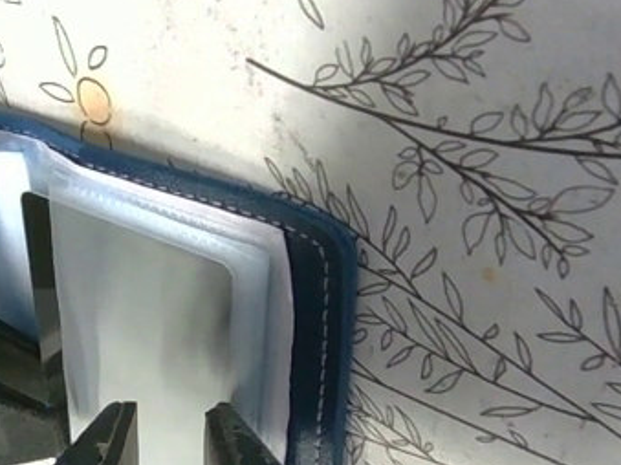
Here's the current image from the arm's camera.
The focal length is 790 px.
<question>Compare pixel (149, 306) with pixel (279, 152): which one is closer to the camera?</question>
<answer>pixel (279, 152)</answer>
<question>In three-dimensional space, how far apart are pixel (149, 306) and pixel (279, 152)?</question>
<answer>44 millimetres</answer>
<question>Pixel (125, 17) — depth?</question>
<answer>132 millimetres</answer>
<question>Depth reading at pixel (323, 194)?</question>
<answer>121 millimetres</answer>
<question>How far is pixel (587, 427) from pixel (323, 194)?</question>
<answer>48 millimetres</answer>
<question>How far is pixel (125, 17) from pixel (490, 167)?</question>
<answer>66 millimetres</answer>
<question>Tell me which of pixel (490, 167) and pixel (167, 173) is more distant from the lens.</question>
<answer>pixel (167, 173)</answer>
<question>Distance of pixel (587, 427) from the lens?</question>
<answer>109 millimetres</answer>
